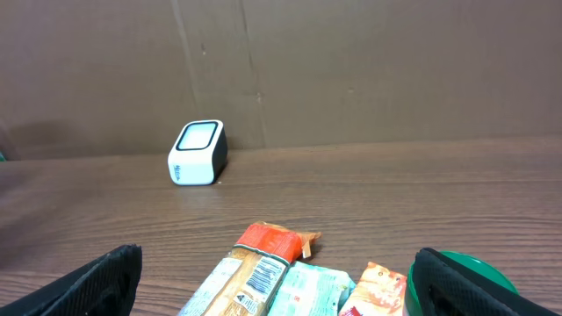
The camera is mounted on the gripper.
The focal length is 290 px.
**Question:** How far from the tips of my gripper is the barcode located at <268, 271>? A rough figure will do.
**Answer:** 0.21 m.

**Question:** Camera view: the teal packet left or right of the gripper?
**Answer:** Right.

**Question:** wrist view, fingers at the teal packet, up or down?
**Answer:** Down.

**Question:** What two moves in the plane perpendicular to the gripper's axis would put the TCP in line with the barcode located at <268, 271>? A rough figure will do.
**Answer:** Left by 0.01 m, down by 0.15 m.

